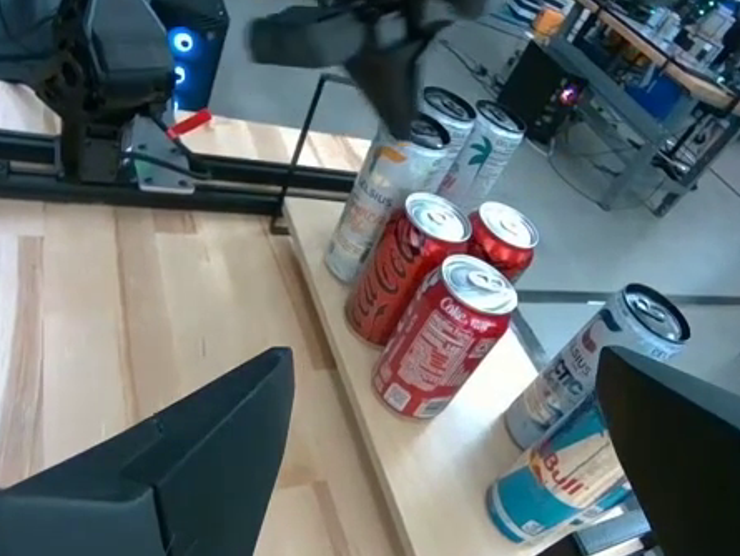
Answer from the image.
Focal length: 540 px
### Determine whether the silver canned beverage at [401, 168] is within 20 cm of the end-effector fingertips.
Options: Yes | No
No

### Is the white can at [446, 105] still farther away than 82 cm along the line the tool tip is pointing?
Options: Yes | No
No

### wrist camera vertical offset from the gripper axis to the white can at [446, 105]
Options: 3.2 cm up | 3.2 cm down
3.2 cm up

